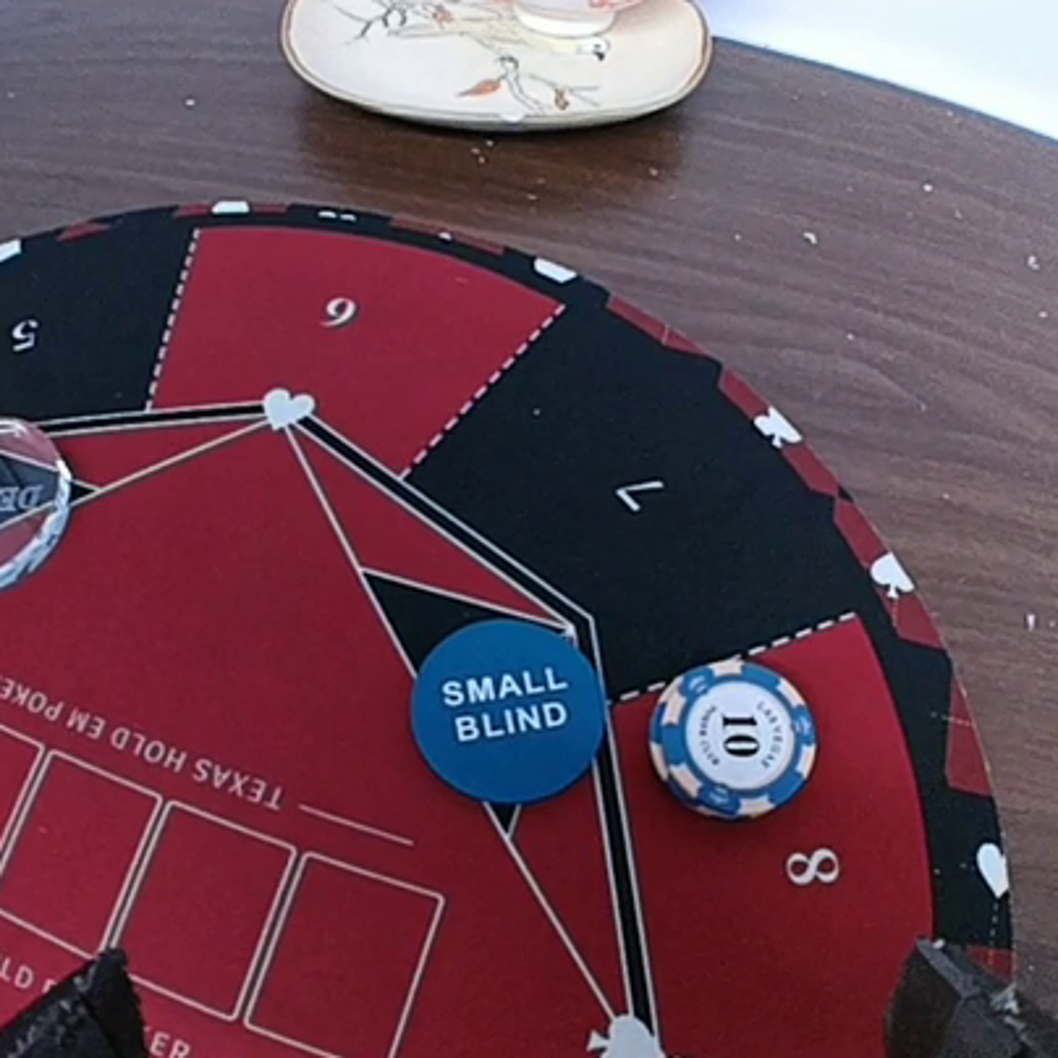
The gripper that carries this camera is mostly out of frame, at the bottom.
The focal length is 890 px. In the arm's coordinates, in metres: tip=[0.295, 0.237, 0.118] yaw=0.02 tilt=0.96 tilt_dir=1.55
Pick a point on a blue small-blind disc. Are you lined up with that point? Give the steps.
Blue small-blind disc: pixel (506, 700)
Going straight down, the gripper lands at: (505, 1024)
Offset right in the picture ≈ 0.002 m
Offset up in the picture ≈ 0.079 m
Picture right, in the arm's axes = (cos(yaw), sin(yaw)) = (cos(0.02), sin(0.02)) = (1.000, 0.020)
Picture up, in the arm's axes = (-sin(yaw), cos(yaw)) = (-0.020, 1.000)
Move = offset right × picture right + offset up × picture up = 0.002 × (1.000, 0.020) + 0.079 × (-0.020, 1.000) = (0.000, 0.079) m
New position = tip + move = (0.295, 0.237) + (0.000, 0.079) = (0.295, 0.316) m
Distance to move = √(0.000² + 0.079²) = 0.079 m
Lined up (within 0.02 m)? 0.079 ≥ 0.02, so no
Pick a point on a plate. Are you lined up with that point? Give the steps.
Plate: pixel (396, 32)
Going straight down, the gripper lands at: (505, 1024)
Offset right in the picture ≈ -0.048 m
Offset up in the picture ≈ 0.402 m
Picture right, in the arm's axes = (cos(yaw), sin(yaw)) = (cos(0.02), sin(0.02)) = (1.000, 0.020)
Picture up, in the arm's axes = (-sin(yaw), cos(yaw)) = (-0.020, 1.000)
Move = offset right × picture right + offset up × picture up = -0.048 × (1.000, 0.020) + 0.402 × (-0.020, 1.000) = (-0.056, 0.401) m
New position = tip + move = (0.295, 0.237) + (-0.056, 0.401) = (0.239, 0.638) m
Distance to move = √((-0.056)² + 0.401²) = 0.405 m
Lined up (within 0.02 m)? 0.405 ≥ 0.02, so no
